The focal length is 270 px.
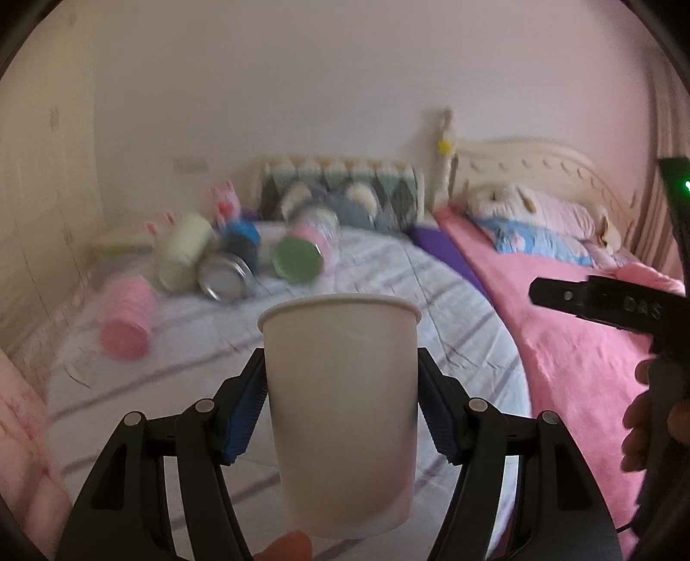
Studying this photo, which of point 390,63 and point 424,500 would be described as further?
point 390,63

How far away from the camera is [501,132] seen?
99.0 centimetres

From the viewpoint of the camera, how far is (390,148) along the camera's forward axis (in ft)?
3.680

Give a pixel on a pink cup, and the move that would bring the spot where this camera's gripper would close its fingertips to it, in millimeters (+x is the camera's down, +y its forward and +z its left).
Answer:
(127, 322), offset (-1, 51, 189)

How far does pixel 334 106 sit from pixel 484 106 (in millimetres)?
740

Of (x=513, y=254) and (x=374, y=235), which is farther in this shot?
(x=513, y=254)

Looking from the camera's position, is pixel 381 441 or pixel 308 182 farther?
pixel 308 182

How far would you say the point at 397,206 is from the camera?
1.045m

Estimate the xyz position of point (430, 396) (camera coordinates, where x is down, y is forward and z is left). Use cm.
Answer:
(4.1, 8.6, -3.3)

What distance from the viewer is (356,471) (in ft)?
0.232

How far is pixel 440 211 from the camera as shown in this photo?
117.6 centimetres

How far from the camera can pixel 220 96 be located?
102.0 centimetres

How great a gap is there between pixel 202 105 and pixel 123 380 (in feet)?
4.765

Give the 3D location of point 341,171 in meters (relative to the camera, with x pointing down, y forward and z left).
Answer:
(-0.477, 1.055, -0.012)

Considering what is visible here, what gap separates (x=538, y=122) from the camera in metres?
0.913

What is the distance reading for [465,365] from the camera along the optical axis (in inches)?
8.69

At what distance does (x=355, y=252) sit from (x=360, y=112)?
0.976m

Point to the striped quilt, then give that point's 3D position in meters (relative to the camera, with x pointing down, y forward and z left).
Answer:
(465, 329), at (0.049, 0.265, -0.139)

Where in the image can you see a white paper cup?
(340, 414)

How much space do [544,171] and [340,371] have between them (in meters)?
1.571
